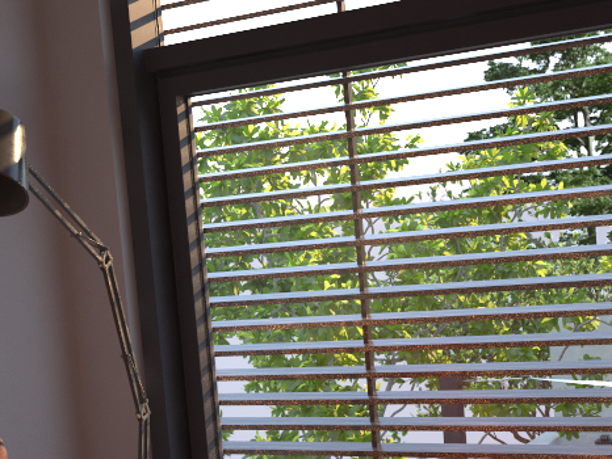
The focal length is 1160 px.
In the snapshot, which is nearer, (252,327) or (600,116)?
(600,116)

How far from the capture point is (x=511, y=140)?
283 cm

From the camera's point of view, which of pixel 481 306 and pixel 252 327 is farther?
pixel 252 327

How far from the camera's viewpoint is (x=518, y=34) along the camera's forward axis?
2.77 meters

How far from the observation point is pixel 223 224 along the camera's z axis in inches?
127

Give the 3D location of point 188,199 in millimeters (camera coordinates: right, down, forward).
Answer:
(-326, -81, 3235)

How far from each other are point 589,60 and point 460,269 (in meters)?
0.58

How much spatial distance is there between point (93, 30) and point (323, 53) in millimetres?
648

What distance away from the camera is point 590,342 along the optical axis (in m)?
2.76

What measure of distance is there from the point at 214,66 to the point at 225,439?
3.40 feet

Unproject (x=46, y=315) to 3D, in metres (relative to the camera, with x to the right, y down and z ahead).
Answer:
(-0.71, 0.23, 3.15)

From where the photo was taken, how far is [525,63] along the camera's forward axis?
2.81m

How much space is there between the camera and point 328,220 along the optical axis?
307 cm

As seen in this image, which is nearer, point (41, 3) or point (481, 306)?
point (481, 306)

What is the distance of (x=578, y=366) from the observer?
2.77 m

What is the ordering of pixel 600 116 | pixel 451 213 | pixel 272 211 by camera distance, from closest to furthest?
pixel 600 116, pixel 451 213, pixel 272 211

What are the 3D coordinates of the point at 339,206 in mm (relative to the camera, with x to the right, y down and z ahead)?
(87, -58, 3051)

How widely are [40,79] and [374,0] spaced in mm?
946

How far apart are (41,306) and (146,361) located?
325 millimetres

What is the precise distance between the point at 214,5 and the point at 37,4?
49cm

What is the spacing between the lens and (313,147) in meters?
3.08

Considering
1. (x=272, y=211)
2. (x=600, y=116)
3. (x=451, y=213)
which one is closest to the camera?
(x=600, y=116)

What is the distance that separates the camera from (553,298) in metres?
2.79
